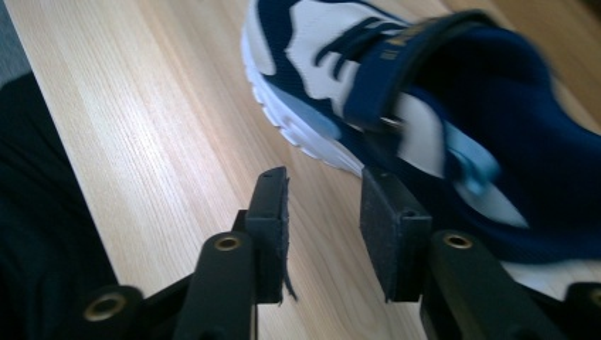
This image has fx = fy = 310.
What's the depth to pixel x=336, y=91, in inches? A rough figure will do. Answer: 6 in
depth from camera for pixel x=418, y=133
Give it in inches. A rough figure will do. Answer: 4 in
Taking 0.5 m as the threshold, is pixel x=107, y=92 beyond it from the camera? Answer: nope
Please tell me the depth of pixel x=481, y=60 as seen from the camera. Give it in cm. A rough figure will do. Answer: 12 cm
